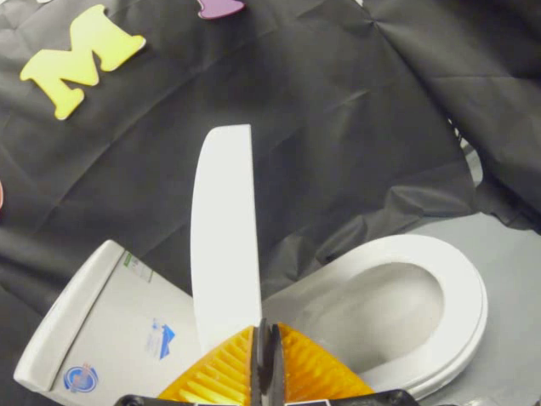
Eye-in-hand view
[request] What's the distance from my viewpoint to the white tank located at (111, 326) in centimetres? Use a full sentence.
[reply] The white tank located at (111, 326) lies at roughly 33.3 cm from the camera.
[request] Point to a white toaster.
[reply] I don't see any white toaster in this image.
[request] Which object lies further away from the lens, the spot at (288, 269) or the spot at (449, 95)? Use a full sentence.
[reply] In this photo, of the spot at (288, 269) and the spot at (449, 95), the more distant one is the spot at (288, 269).
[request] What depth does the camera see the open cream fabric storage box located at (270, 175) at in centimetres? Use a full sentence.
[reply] This photo doesn't show any open cream fabric storage box.
